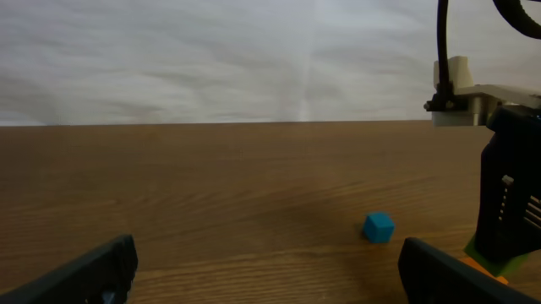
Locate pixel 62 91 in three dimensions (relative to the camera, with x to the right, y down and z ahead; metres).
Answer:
(-0.400, -0.121, 0.539)

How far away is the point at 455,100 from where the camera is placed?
0.207m

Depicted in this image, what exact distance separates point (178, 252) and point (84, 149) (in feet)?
1.026

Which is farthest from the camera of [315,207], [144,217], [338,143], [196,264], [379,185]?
[338,143]

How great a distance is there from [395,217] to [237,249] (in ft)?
0.767

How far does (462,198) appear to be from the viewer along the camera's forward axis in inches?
17.73

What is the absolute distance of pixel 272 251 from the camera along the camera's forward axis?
12.71 inches

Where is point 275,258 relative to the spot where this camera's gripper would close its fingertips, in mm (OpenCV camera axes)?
(13, 86, 217)

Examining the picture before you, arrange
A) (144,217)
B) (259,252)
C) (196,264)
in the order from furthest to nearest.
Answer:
1. (144,217)
2. (259,252)
3. (196,264)

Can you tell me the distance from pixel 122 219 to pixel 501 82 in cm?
98.7

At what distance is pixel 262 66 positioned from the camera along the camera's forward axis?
0.604m

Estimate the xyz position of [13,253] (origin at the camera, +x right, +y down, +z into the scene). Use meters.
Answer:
(-0.269, 0.108, 0.291)

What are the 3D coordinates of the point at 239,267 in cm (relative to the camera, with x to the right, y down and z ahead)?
(-2.7, 12.6, 30.0)

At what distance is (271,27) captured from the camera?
567mm

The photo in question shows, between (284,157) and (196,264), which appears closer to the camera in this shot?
(196,264)

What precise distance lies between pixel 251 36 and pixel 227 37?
0.161 ft

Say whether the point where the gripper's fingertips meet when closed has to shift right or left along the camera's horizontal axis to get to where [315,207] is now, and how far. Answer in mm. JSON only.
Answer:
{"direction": "right", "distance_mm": 74}

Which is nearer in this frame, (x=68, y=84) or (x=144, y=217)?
(x=144, y=217)

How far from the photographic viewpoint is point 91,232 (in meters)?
0.324

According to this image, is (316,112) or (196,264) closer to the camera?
(196,264)

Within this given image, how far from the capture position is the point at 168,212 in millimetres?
366

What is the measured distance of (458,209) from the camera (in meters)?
0.424

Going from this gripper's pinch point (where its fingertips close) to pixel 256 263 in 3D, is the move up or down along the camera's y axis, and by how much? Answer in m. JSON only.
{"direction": "down", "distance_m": 0.088}

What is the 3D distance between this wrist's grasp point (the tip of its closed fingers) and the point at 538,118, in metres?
0.168

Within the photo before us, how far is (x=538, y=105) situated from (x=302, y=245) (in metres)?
0.252

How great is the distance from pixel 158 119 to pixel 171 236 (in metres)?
0.355

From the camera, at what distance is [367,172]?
1.631 ft
